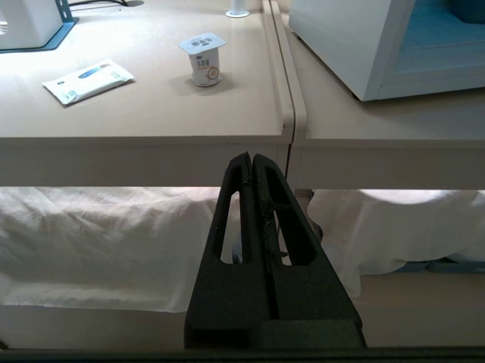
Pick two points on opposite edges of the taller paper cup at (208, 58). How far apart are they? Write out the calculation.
Physical size ≈ 7.8 cm
Edges: (198, 35), (218, 82)
Size in pixels = √((218 − 198)² + (82 − 35)²) = 51 px
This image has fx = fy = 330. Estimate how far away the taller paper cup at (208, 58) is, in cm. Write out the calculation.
Distance = focal length × physical size / size in pixels = 330 × 7.8 / 51 = 50.5 cm
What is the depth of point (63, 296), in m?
0.81
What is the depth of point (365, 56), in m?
0.43
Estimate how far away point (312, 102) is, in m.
0.49
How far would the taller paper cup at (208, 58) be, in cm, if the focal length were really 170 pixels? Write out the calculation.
Distance = focal length × physical size / size in pixels = 170 × 7.8 / 51 = 26.0 cm
